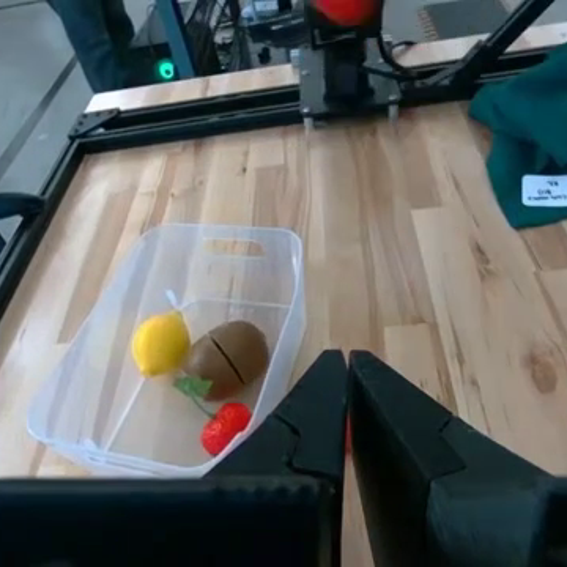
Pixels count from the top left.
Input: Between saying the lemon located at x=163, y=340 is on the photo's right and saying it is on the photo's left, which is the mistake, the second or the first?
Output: the first
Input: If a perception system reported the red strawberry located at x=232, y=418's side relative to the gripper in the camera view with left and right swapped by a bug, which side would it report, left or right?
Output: right
